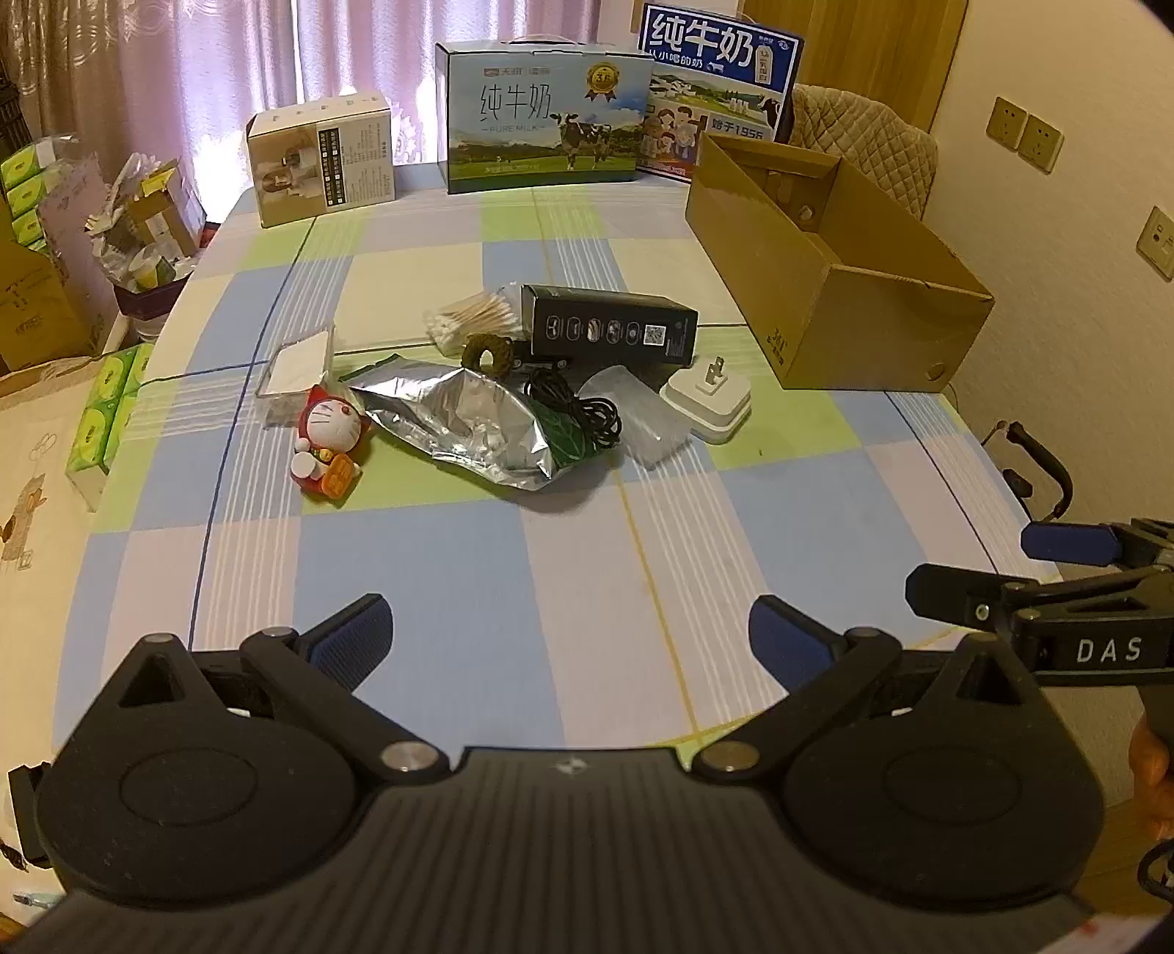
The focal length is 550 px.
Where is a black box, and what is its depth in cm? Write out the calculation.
Pixel: (569, 323)
Opposite edges: (522, 319), (694, 334)
Apparent size = sqrt((694 - 522)^2 + (334 - 319)^2) = 173 px
True size ≈ 13.3 cm
Distance = focal length * true size / apparent size = 550 * 13.3 / 173 = 42.3 cm
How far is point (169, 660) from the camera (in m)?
0.070
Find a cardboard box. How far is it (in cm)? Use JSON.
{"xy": [850, 296], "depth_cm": 38.5}
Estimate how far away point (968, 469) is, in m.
0.423
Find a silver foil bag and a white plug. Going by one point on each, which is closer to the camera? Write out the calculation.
Silver foil bag: at (454, 415), depth ≈ 36.6 cm
White plug: at (715, 398), depth ≈ 40.5 cm
Depths: 36.6 < 40.5
Answer: silver foil bag
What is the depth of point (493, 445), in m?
0.355
